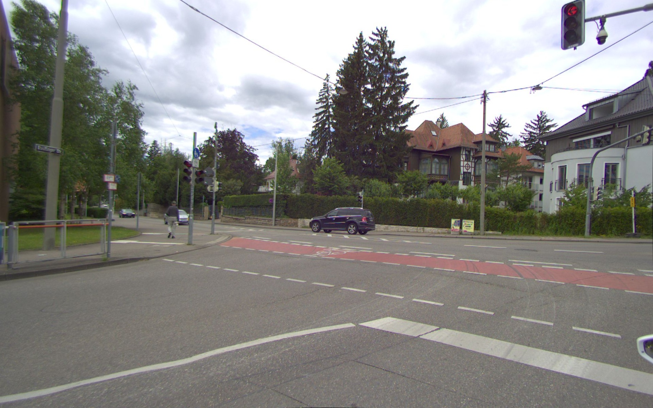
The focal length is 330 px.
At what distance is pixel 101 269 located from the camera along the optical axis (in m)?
7.89

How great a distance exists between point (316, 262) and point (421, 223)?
66.0ft

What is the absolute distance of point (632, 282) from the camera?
6.96 meters

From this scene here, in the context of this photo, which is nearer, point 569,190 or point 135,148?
point 135,148

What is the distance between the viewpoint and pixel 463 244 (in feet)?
44.6

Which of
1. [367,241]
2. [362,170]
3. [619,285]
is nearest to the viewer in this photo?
[619,285]

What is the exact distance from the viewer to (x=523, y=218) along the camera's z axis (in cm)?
2444

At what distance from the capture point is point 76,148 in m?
17.2

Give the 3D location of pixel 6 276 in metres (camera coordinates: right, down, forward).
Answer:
(-6.87, 1.43, 7.13)

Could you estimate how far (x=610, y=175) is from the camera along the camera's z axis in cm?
3009

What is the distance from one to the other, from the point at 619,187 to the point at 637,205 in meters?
5.44

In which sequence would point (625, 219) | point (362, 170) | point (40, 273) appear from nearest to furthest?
point (40, 273) < point (625, 219) < point (362, 170)

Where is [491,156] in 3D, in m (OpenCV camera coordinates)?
(22.02, -6.49, 45.39)

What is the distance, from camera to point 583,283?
6619mm

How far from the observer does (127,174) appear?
62.4 ft

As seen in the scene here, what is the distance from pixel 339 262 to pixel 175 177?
5906 cm

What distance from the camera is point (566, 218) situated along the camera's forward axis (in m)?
23.5

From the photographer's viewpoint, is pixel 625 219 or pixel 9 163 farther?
pixel 625 219

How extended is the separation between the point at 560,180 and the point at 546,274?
31.6 m

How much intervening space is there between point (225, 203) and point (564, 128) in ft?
131

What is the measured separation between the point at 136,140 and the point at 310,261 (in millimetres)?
16795

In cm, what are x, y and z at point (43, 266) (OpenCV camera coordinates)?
(-656, 133, 771)

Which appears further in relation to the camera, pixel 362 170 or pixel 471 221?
pixel 362 170
